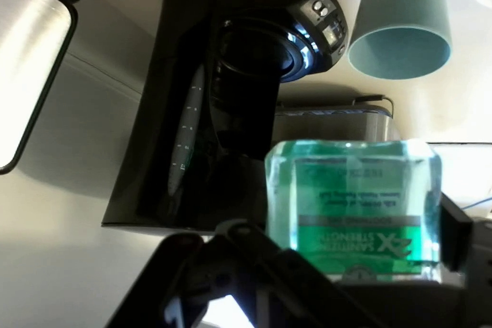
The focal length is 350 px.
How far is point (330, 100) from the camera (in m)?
0.72
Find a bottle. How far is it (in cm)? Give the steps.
Position in the image: (355, 190)
Opposite edges: (268, 211), (439, 210)
Size in pixels = sqrt((439 - 268)^2 + (211 - 210)^2) = 171 px
True size ≈ 6.6 cm
Distance = focal length * true size / size in pixels = 350 * 6.6 / 171 = 13.5 cm
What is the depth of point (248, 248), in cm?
11.0
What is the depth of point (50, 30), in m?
0.33
